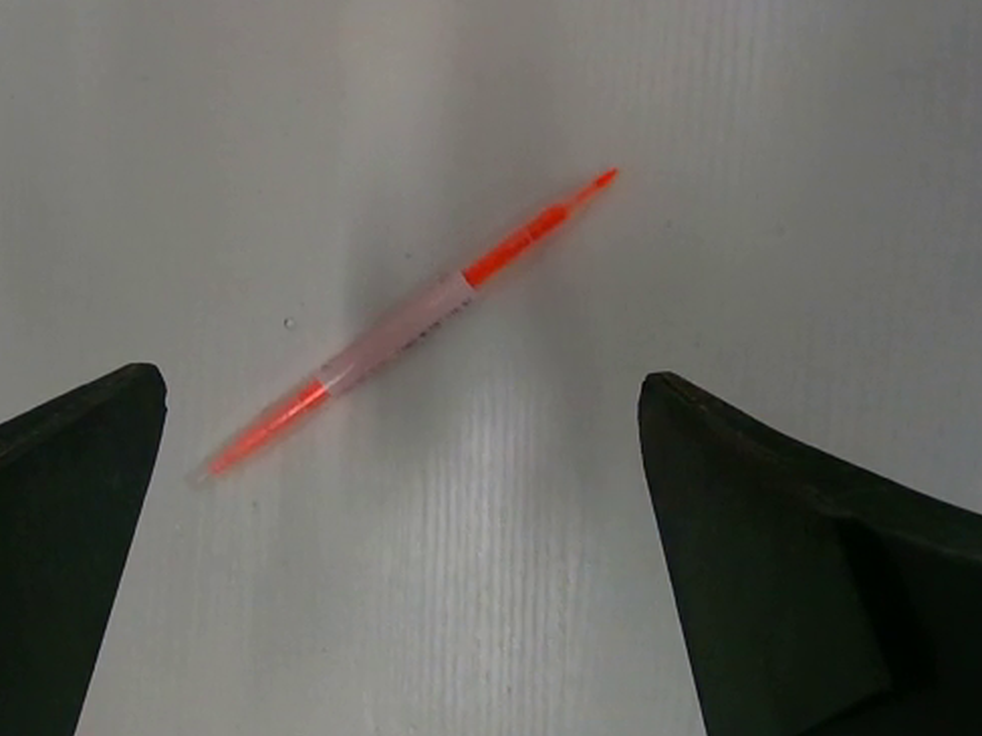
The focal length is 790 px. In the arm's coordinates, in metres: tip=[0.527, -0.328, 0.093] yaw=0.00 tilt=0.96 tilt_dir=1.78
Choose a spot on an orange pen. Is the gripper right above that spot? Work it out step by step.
Orange pen: pixel (454, 293)
Going straight down, the gripper lands at: (468, 373)
Gap right in the picture ≈ -0.003 m
Gap up in the picture ≈ 0.021 m
Picture right, in the arm's axes = (cos(yaw), sin(yaw)) = (cos(0.00), sin(0.00)) = (1.000, 0.000)
Picture up, in the arm's axes = (-sin(yaw), cos(yaw)) = (0.000, 1.000)
Move = gap right · picture right + gap up · picture up = -0.003 · (1.000, 0.000) + 0.021 · (0.000, 1.000) = (-0.003, 0.021) m
Target = tip + move = (0.527, -0.328) + (-0.003, 0.021) = (0.524, -0.307) m
Length of the move = √((-0.003)² + 0.021²) = 0.021 m
Lined up (within 0.02 m)? 0.021 ≥ 0.02, so no
